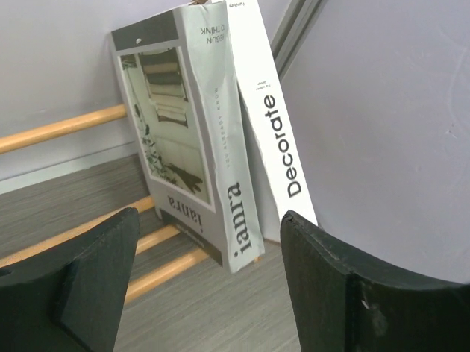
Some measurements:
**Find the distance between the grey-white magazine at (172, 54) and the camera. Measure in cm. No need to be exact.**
approx. 24cm

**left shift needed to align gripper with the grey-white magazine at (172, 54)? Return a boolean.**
true

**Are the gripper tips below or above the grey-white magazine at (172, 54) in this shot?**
below

